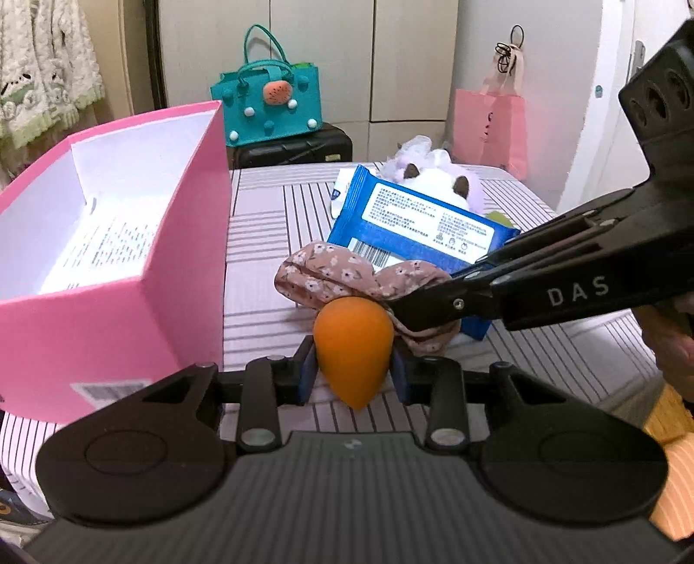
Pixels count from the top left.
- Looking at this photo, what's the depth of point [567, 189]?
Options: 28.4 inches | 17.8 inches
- 28.4 inches
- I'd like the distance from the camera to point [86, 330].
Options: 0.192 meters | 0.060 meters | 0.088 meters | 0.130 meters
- 0.088 meters
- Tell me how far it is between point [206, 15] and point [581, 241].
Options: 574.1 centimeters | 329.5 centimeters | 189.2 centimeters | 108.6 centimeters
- 108.6 centimeters
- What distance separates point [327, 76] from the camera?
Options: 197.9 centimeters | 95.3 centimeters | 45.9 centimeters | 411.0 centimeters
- 95.3 centimeters
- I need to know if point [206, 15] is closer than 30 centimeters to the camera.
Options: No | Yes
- No
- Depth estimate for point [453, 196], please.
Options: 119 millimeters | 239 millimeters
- 239 millimeters
